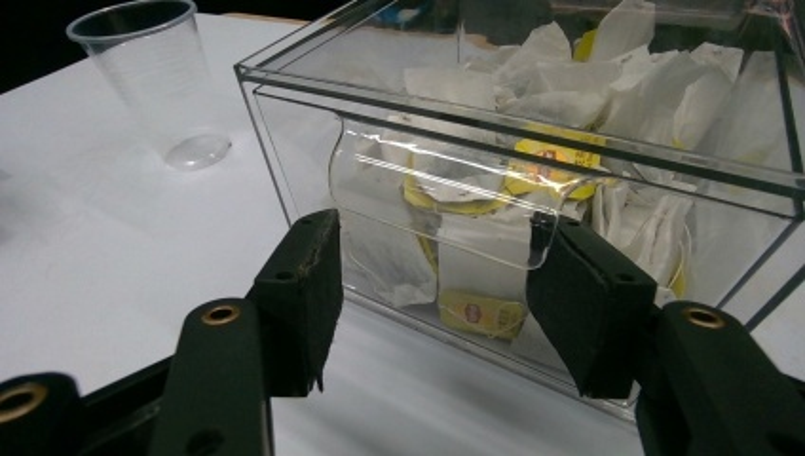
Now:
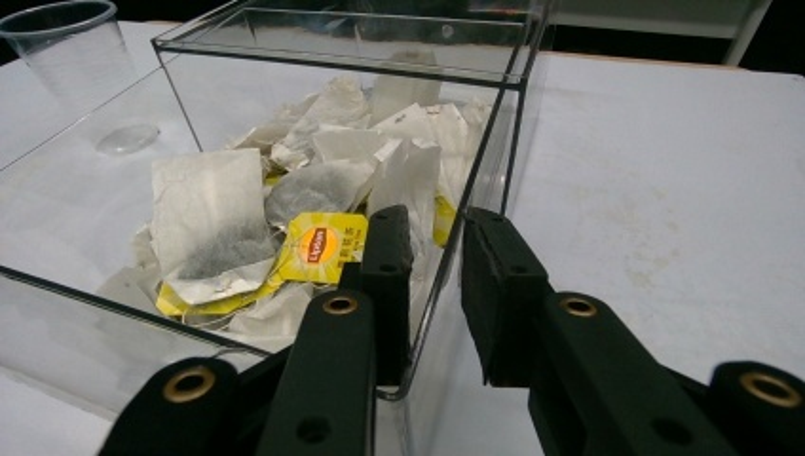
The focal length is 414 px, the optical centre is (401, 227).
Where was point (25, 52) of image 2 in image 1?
[97, 55]
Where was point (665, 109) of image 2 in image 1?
out of view
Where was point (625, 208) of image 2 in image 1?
out of view
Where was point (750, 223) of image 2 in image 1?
out of view
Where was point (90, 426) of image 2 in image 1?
out of view
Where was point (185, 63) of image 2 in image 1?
[271, 94]
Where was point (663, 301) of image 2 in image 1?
out of view
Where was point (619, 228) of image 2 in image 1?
out of view
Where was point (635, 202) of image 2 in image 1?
out of view
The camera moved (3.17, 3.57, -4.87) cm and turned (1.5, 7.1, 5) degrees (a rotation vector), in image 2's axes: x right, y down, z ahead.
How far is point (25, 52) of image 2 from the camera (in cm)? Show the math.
Match in image 1: (97, 55)
Lens distortion: small
With the camera's turn undone = (97, 55) rotated by (-1.5, -7.1, -5) degrees = (-2, 81)
Parallax in y = 81 - 52 = 29 px
Pixels from centre = 81 - 227 = -146 px
Depth = (focal length * move down - pixels from centre * move ahead) / parallax = (414 * 3.57 - (-146) * (-4.87)) / 29 = (1477.98 - 711.02) / 29 = 766.96 / 29 = 26.4 cm
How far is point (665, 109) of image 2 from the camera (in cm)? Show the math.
Match in image 1: out of view, so can't triangulate
Depth ~ 32.8 cm
